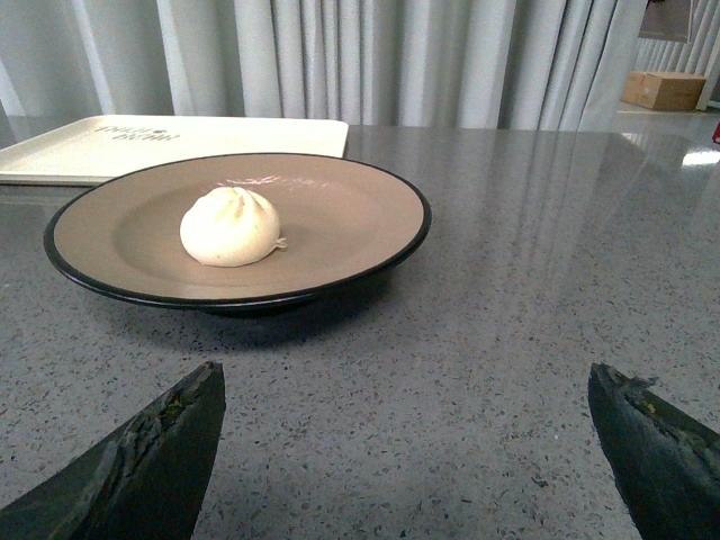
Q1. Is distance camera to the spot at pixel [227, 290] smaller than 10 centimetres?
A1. No

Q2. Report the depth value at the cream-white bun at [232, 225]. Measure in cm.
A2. Roughly 25.0 centimetres from the viewpoint.

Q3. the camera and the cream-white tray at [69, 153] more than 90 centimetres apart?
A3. No

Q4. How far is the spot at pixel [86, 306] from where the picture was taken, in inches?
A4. Depth: 10.6 inches.

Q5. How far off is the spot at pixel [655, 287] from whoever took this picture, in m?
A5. Maybe 0.297 metres.

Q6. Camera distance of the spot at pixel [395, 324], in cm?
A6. It's roughly 25.6 centimetres from the lens.

